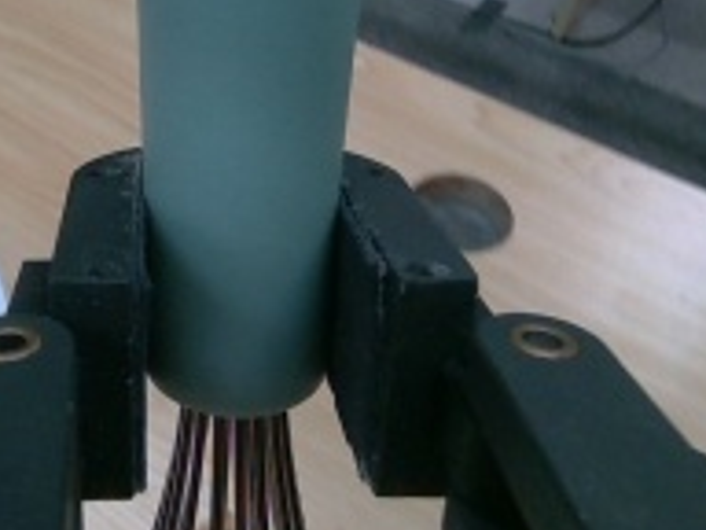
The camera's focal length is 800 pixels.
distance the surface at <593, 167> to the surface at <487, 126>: 5cm
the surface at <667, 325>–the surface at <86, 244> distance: 33cm
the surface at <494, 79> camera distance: 154cm
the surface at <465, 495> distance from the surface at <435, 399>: 1cm
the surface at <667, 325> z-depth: 37cm
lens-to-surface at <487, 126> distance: 44cm
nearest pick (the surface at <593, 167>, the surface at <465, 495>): The surface at <465, 495>
